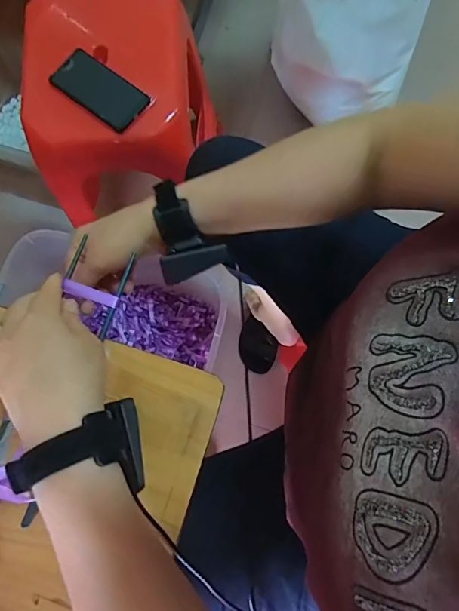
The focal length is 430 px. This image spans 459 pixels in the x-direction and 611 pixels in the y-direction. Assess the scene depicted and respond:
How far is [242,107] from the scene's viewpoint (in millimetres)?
1543

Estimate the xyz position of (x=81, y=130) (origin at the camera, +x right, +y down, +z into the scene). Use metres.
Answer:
(-0.235, -0.277, 0.687)

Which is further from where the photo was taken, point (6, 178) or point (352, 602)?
point (6, 178)

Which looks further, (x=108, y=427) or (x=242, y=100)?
(x=242, y=100)

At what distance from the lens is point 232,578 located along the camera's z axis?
1.387ft

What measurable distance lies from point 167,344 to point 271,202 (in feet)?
2.101

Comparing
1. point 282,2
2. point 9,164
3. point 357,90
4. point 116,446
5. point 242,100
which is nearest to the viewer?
point 116,446

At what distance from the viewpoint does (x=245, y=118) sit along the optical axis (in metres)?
1.510

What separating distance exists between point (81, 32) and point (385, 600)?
2.733ft

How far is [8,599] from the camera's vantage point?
0.337 metres

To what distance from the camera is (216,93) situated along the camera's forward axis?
153.5 centimetres

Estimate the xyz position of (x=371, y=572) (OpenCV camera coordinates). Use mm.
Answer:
(70, 132, 214)

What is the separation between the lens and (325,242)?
509mm

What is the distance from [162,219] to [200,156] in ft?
0.897

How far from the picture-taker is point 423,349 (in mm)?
222

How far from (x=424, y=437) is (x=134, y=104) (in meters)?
0.646

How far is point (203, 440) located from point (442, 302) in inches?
8.69

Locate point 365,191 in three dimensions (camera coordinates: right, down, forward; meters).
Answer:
(0.117, -0.098, 0.372)

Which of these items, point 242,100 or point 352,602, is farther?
point 242,100

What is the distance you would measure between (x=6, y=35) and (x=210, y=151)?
91.9 cm

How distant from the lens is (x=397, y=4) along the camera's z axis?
91.2cm

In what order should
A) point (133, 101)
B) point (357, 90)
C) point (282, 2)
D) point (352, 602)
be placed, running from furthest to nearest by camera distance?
point (357, 90) → point (282, 2) → point (133, 101) → point (352, 602)

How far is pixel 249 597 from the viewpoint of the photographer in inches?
16.75
